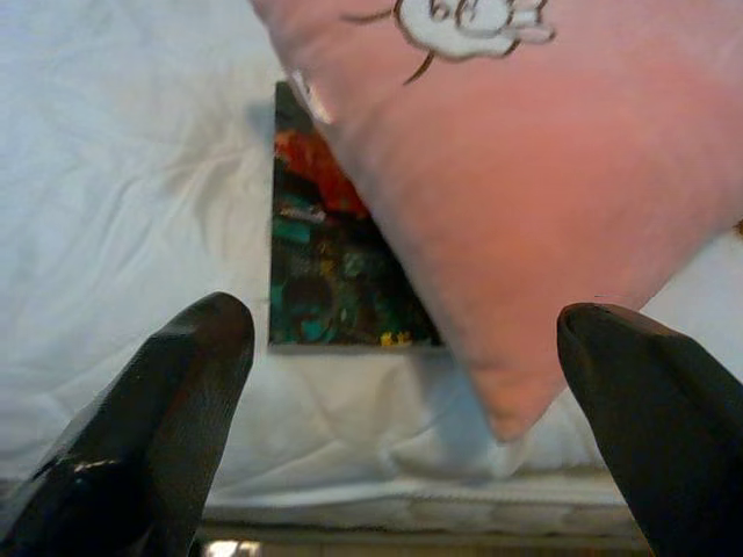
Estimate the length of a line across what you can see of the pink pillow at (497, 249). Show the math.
Real size ≈ 17.9 cm
Edges: (497, 60), (497, 432)
Size in pixels = 432 − 60 = 372 px
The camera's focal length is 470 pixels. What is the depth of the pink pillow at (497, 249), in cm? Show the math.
Depth = focal length × real size / size in pixels = 470 × 17.9 / 372 = 22.6 cm
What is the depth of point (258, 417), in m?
0.277
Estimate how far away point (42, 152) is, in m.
0.301
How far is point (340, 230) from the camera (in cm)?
31.4
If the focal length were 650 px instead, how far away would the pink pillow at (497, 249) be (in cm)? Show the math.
Depth = focal length × real size / size in pixels = 650 × 17.9 / 372 = 31.3 cm
